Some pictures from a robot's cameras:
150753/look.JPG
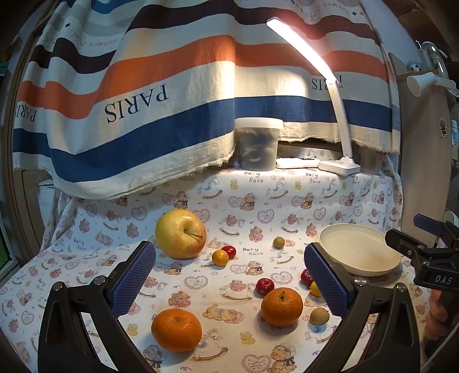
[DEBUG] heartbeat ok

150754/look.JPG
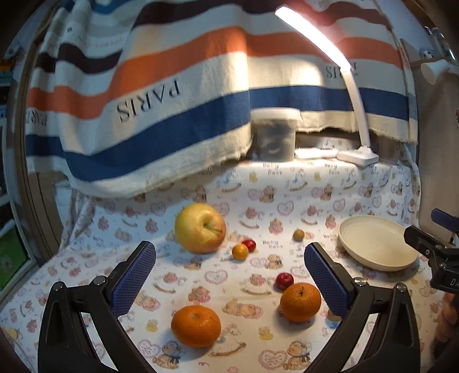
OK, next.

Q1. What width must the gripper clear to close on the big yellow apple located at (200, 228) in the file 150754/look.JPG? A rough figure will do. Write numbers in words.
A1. Nine centimetres.

